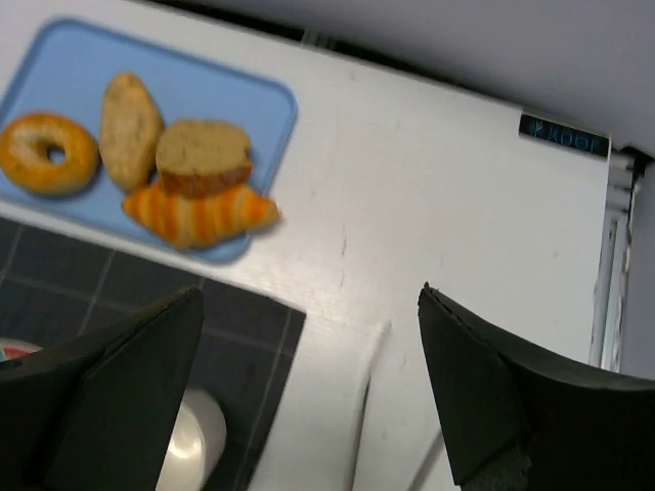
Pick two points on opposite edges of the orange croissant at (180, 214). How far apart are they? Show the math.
Real size ≈ 15.0 cm
Edges: (125, 212), (276, 219)
Size in the image = sqrt((276 - 125)^2 + (219 - 212)^2) = 151 px
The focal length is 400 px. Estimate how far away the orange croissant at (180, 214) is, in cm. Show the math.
Distance = focal length * real size / size in the image = 400 * 15.0 / 151 = 39.7 cm
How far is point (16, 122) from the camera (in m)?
0.40
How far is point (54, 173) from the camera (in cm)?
38.9
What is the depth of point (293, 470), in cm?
36.8
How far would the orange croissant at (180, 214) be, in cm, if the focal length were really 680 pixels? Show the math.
Distance = focal length * real size / size in the image = 680 * 15.0 / 151 = 67.5 cm
